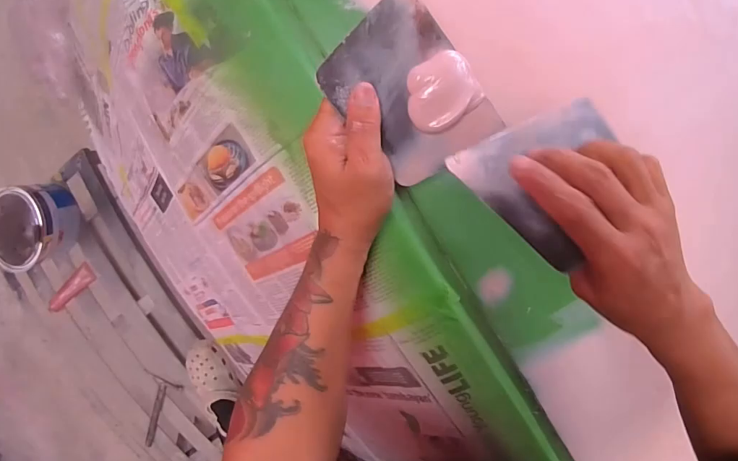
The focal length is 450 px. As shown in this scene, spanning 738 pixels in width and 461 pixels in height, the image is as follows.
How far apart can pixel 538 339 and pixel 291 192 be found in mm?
281

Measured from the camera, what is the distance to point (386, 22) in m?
0.28

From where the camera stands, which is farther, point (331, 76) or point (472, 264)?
point (472, 264)

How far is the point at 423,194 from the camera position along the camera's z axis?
1.267 ft

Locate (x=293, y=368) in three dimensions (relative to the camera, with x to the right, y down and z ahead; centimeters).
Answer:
(-5.6, 9.8, 30.6)

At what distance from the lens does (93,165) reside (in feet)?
2.98

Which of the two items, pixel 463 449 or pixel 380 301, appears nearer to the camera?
pixel 380 301

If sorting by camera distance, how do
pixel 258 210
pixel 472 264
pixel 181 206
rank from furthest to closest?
pixel 181 206 → pixel 258 210 → pixel 472 264

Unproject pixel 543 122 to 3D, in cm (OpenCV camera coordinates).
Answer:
(11.6, -7.3, 27.7)

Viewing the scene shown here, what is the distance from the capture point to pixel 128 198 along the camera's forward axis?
2.554 feet

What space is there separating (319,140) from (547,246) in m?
0.17

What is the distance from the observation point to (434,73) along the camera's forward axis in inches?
11.94

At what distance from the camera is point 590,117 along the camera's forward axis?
0.28 m

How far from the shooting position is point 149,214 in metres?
0.73

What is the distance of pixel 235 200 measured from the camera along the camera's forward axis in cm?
45.7

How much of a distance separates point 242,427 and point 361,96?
25.1 cm

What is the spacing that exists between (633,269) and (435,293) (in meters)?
0.20

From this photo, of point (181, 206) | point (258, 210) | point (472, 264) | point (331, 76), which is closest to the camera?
point (331, 76)

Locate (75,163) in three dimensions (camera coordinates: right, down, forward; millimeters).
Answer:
(-715, -146, 897)

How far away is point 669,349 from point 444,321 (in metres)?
0.21

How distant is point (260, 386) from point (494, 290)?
227 millimetres

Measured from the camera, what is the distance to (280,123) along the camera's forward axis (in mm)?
374
